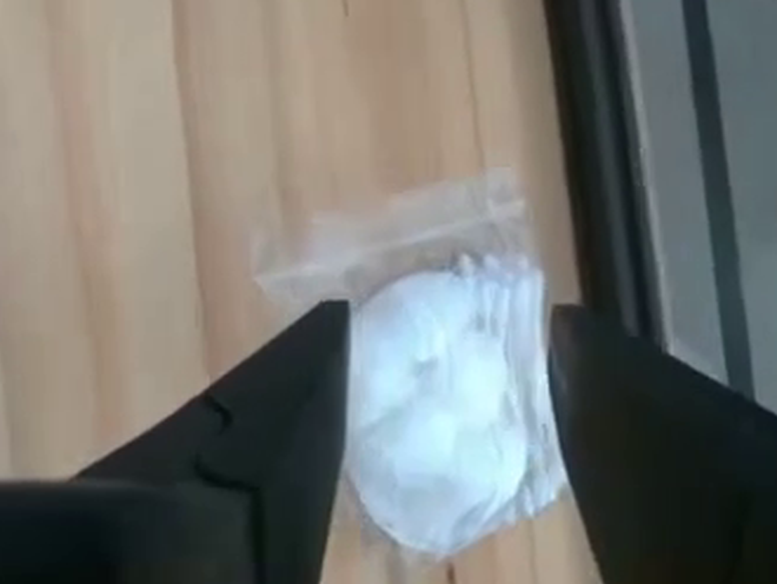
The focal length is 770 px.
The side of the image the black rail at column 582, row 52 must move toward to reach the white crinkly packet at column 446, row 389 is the left.
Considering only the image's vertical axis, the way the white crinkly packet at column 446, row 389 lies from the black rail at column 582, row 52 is down.
